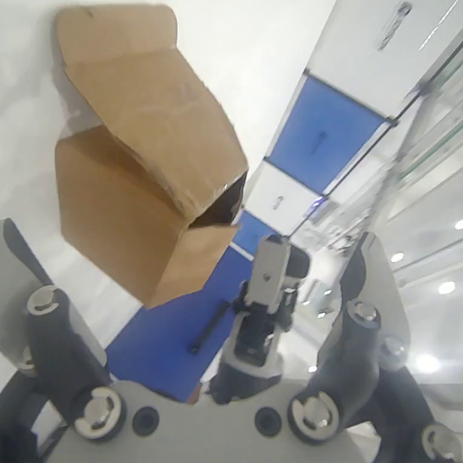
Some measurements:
To grasp the brown carton, the gripper must open about 10.1 cm.
Along its longest axis, the brown carton measures 16.4 cm.
